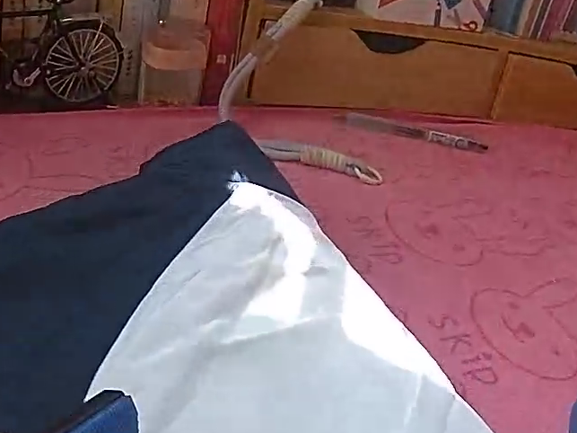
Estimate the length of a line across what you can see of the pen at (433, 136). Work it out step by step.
Physical size: about 13.0 cm
Endpoints: (342, 116), (488, 149)
Apparent size = sqrt((488 - 342)^2 + (149 - 116)^2) = 150 px
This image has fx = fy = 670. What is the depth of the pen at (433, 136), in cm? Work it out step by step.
Depth = focal length * physical size / apparent size = 670 * 13.0 / 150 = 58.1 cm
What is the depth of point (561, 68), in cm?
63.9
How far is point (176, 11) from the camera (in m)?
0.49
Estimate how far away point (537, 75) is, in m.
0.63
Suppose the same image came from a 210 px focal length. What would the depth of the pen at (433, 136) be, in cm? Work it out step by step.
Depth = focal length * physical size / apparent size = 210 * 13.0 / 150 = 18.2 cm
